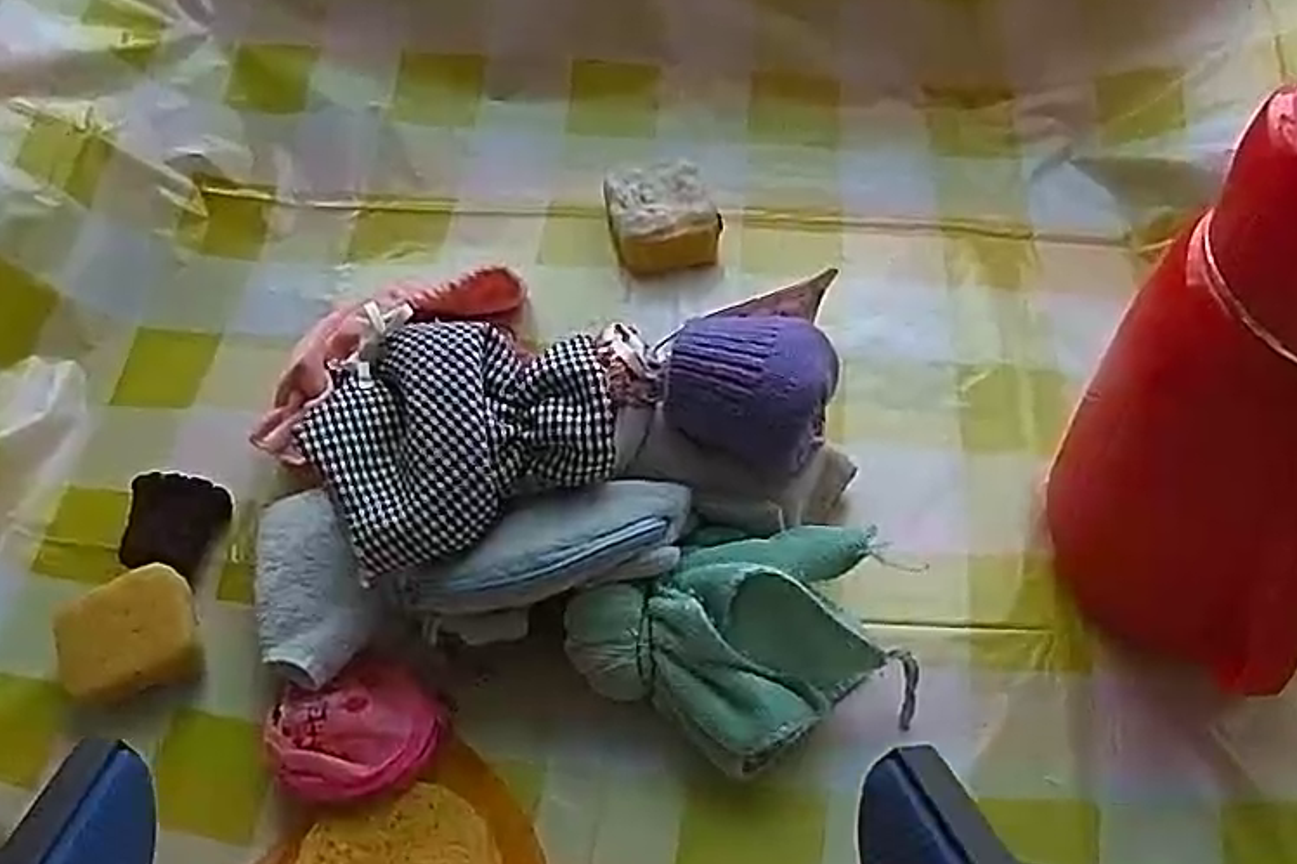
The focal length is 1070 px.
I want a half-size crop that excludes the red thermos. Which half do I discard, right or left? right
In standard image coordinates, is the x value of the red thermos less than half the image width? no
